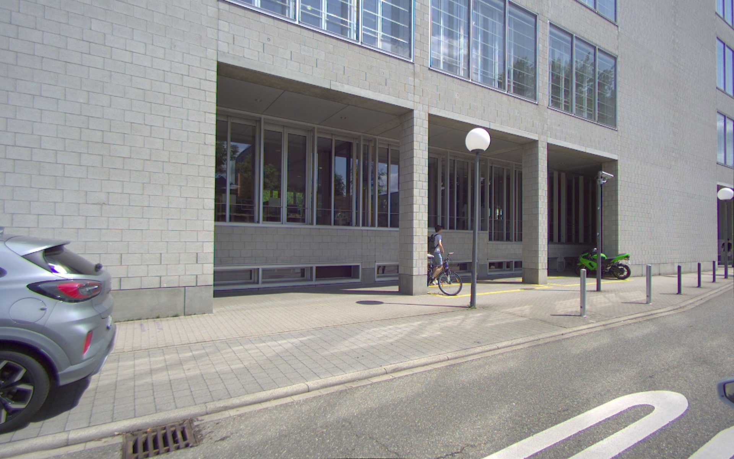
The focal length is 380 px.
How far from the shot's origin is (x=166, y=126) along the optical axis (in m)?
6.89

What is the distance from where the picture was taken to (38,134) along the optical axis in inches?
232

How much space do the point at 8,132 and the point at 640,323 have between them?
1097cm

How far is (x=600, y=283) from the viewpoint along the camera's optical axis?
12.5 metres

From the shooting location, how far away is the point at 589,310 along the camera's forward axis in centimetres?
791

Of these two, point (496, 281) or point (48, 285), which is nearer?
point (48, 285)

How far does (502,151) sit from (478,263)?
4.35m

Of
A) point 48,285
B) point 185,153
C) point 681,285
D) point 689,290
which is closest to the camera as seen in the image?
point 48,285

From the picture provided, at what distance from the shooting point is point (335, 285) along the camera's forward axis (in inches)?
438

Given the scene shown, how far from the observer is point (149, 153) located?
6707 mm

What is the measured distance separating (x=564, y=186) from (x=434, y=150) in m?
9.36

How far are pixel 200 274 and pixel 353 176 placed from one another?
6504mm

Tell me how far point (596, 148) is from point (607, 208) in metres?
2.68

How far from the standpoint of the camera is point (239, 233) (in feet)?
33.0

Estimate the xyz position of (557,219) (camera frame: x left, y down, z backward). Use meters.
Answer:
(-9.13, -0.58, -18.27)

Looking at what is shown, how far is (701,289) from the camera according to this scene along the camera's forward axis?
1166cm

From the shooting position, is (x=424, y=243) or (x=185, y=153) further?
(x=424, y=243)

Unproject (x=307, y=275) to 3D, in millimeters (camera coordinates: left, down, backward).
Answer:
(1921, 1285, -11560)

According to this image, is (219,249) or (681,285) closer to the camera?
(219,249)

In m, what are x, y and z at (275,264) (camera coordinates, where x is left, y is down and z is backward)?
(2.66, 0.88, -10.59)

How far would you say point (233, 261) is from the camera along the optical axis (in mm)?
9974

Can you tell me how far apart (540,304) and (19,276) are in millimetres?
8806

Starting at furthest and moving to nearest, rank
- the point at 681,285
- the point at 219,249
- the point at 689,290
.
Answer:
1. the point at 681,285
2. the point at 689,290
3. the point at 219,249
